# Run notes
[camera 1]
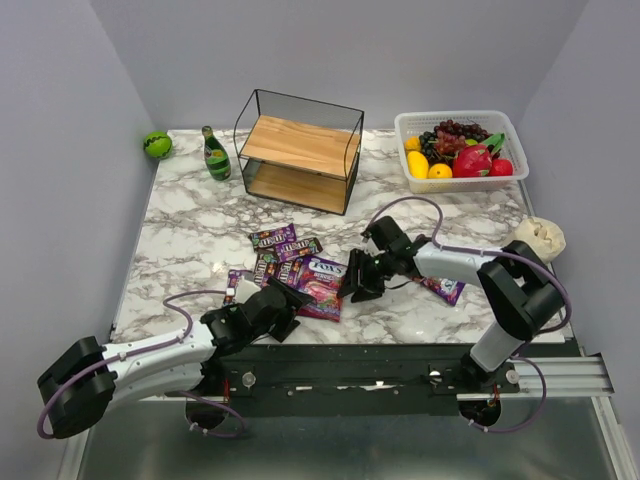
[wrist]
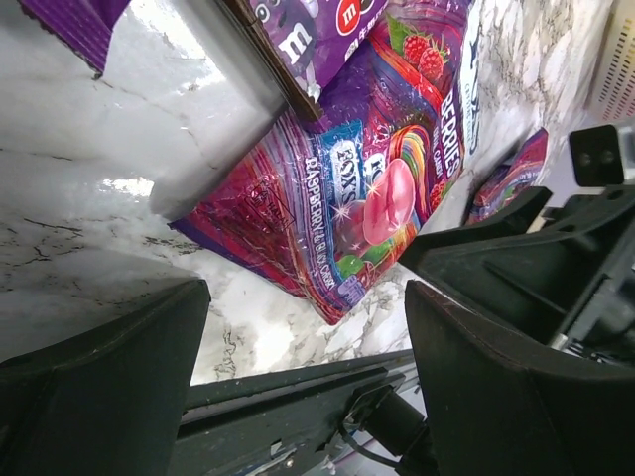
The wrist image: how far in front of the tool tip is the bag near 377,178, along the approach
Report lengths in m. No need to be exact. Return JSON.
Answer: {"answer_m": 0.04}
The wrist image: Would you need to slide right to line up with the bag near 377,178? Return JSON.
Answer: {"answer": true}
